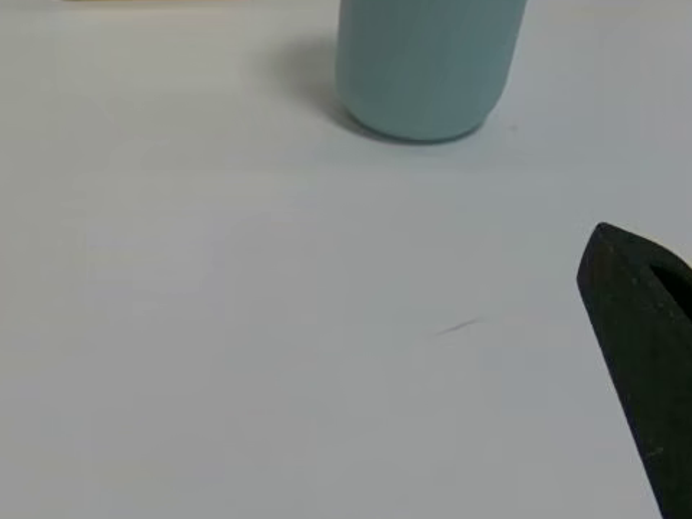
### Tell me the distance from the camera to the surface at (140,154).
Maybe 14 inches.

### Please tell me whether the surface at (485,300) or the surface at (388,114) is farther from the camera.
The surface at (388,114) lies farther out.

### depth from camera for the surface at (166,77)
17 inches or so.

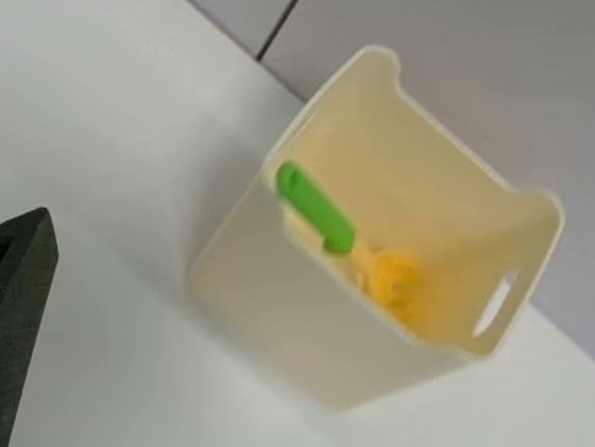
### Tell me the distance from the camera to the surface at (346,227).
Maybe 17 inches.

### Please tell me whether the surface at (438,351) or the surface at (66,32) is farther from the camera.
The surface at (66,32) lies farther out.

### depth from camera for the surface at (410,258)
17 inches or so.

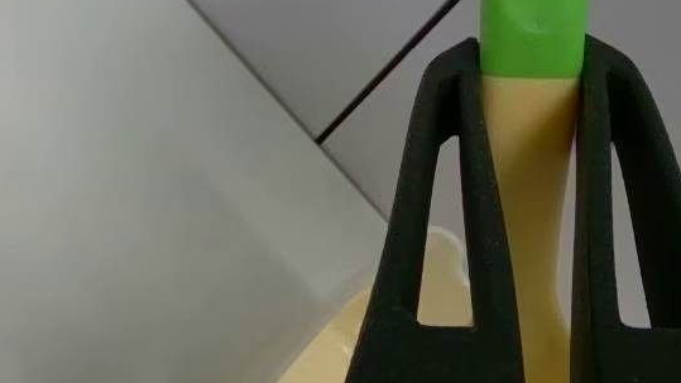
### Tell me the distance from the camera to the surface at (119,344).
Maybe 14 inches.

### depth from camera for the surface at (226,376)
14 inches or so.

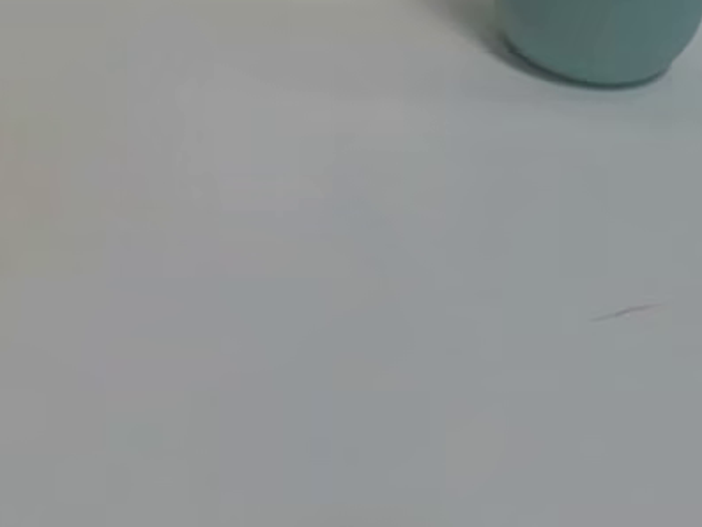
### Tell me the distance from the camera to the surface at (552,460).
Maybe 10 inches.

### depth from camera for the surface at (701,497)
10 inches or so.

